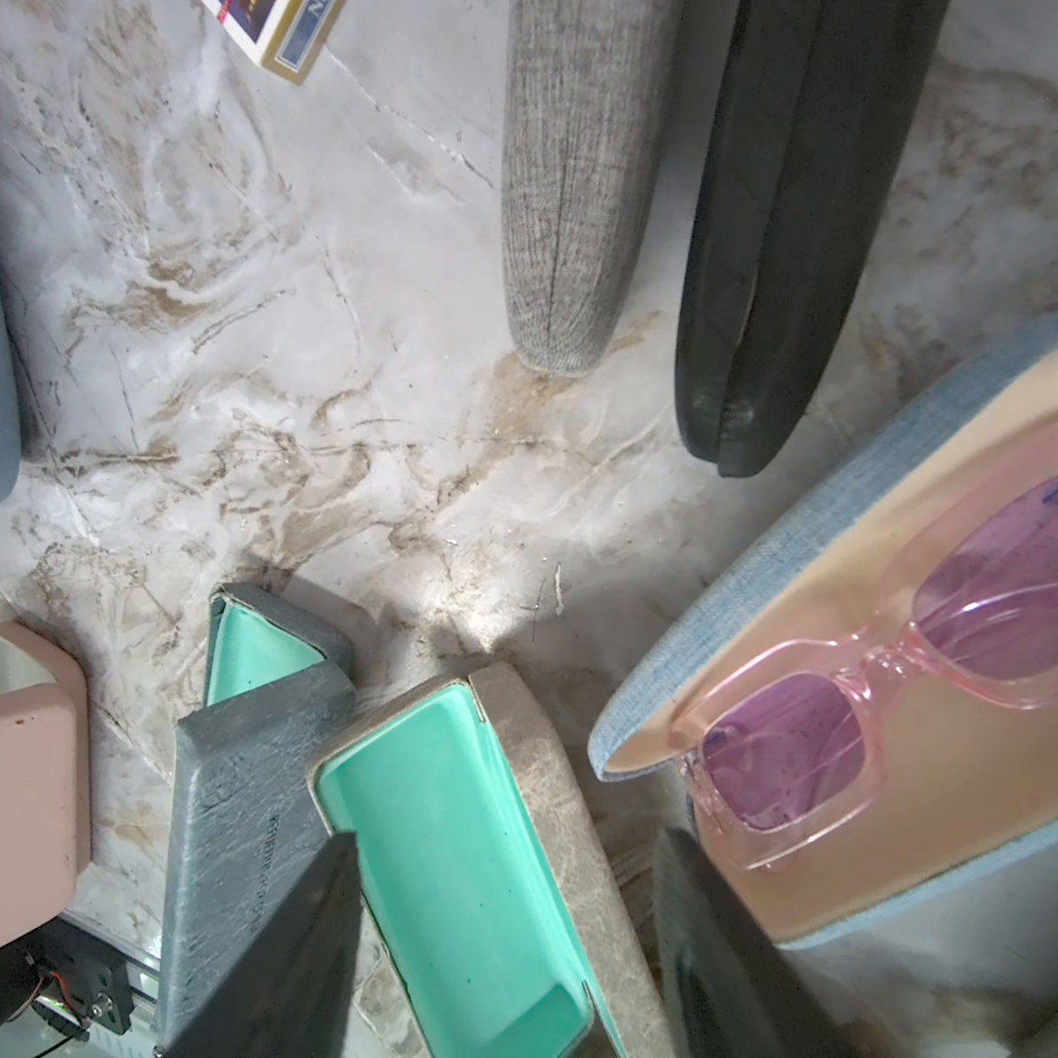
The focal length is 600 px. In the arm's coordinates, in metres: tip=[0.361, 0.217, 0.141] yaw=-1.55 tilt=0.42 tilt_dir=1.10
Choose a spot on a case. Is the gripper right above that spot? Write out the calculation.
Case: pixel (1002, 780)
Spot straight below the gripper: (646, 589)
Offset right in the picture ≈ 0.091 m
Offset up in the picture ≈ -0.015 m
Picture right, in the arm's axes = (cos(yaw), sin(yaw)) = (cos(-1.55), sin(-1.55)) = (0.021, -1.000)
Picture up, in the arm's axes = (-sin(yaw), cos(yaw)) = (1.000, 0.021)
Move = offset right * picture right + offset up * picture up = 0.091 * (0.021, -1.000) + (-0.015) * (1.000, 0.021) = (-0.013, -0.091) m
Goal = tip + move = (0.361, 0.217) + (-0.013, -0.091) = (0.348, 0.126) m
Length of the move = sqrt((-0.013)^2 + (-0.091)^2) = 0.092 m
Lined up (within 0.02 m)? 0.092 >= 0.02, so no
